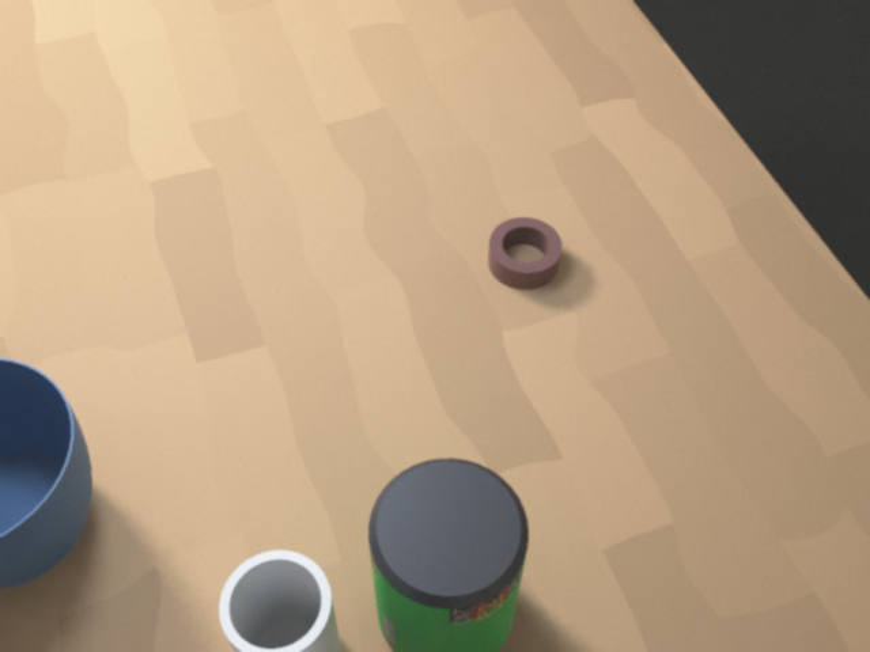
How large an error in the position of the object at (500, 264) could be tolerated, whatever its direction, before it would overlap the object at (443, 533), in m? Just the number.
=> 0.19
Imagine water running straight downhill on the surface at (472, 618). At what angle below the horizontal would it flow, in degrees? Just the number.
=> 90
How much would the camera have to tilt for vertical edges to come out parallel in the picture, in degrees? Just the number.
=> 54
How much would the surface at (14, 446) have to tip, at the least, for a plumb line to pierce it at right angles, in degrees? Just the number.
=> 66
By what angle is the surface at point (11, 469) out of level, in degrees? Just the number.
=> 0
